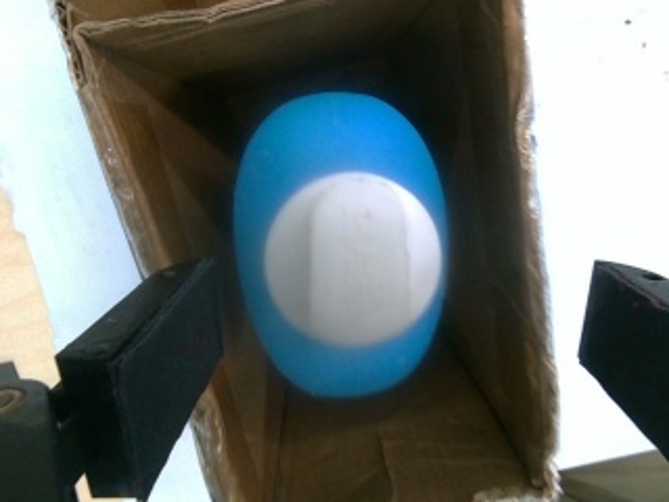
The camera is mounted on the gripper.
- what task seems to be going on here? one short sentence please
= it looks like the gripper is lined up to pick the blue and white object out of the box, or has just put it in.
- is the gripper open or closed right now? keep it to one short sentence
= the gripper is open, with its two black jaws spread wide apart.
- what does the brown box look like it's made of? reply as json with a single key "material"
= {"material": "cardboard"}
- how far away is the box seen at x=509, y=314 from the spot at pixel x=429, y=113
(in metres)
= 0.089
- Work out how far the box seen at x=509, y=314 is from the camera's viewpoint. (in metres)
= 0.132
